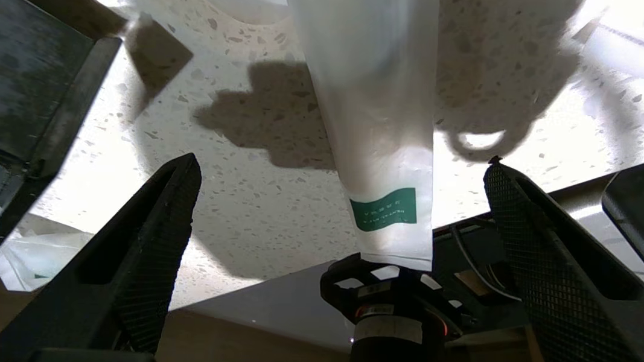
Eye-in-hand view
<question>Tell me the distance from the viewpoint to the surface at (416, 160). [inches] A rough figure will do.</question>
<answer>approximately 6 inches</answer>
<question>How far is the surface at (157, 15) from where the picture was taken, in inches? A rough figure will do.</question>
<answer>approximately 4 inches</answer>
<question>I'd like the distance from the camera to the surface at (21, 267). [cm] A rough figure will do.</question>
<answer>approximately 22 centimeters</answer>
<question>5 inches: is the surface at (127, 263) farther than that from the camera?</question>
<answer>no</answer>
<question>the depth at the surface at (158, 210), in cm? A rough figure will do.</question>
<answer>approximately 10 centimeters</answer>
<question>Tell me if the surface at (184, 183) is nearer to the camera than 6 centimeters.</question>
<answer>no</answer>
